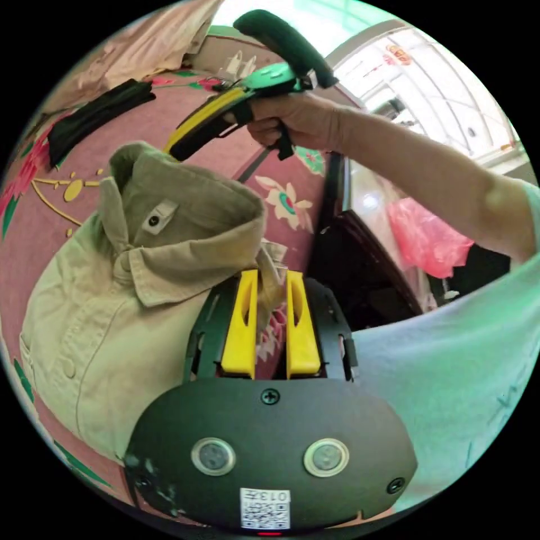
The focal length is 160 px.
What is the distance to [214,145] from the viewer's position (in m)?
0.195

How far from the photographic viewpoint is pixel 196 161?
17.6 centimetres
